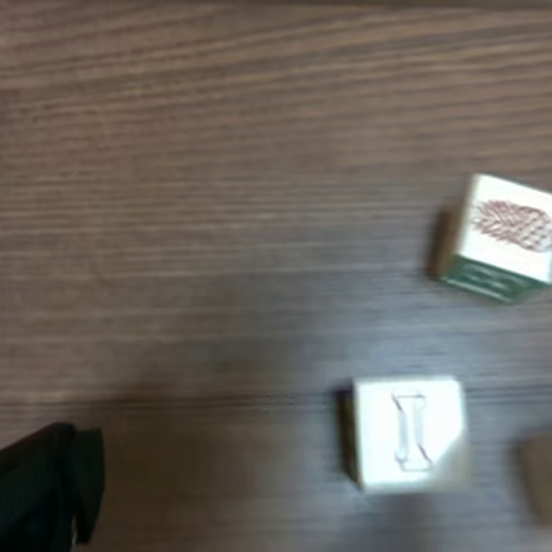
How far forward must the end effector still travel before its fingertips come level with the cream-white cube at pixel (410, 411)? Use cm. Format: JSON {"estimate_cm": 3.9}
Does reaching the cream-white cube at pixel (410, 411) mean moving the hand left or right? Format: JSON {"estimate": "right"}
